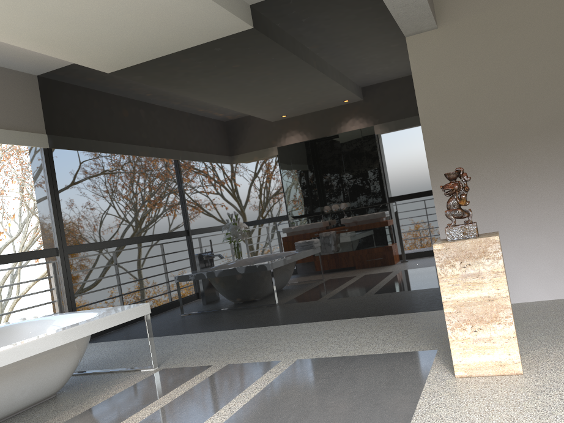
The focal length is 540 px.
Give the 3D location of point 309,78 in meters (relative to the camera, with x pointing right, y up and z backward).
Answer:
(0.25, 1.20, -4.88)

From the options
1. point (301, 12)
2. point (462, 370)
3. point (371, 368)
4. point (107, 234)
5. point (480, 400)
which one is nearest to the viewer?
point (480, 400)

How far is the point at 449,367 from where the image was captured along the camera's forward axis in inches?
117

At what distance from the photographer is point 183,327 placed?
548 cm

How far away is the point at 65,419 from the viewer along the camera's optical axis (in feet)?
10.7

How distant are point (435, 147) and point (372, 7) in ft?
4.38

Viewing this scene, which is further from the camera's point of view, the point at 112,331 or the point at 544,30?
the point at 112,331

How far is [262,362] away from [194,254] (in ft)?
6.12

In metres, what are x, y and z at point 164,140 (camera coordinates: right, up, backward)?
(-1.18, 0.71, -5.47)

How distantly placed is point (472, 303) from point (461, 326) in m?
0.13

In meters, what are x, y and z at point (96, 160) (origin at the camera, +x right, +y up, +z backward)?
(-1.97, 0.55, -5.80)

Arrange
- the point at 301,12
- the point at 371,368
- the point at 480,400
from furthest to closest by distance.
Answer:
1. the point at 301,12
2. the point at 371,368
3. the point at 480,400

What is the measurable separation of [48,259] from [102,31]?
6.24 meters

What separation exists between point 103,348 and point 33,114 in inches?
103

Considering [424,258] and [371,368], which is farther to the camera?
[424,258]

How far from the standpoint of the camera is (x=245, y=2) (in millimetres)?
4981

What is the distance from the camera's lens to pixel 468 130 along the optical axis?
439 cm

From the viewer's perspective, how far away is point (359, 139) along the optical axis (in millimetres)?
4730

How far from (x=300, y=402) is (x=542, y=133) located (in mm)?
2857

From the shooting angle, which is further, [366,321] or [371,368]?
[366,321]

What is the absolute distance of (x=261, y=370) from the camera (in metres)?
3.61

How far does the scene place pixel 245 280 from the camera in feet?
17.0

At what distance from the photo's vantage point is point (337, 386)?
2986 mm
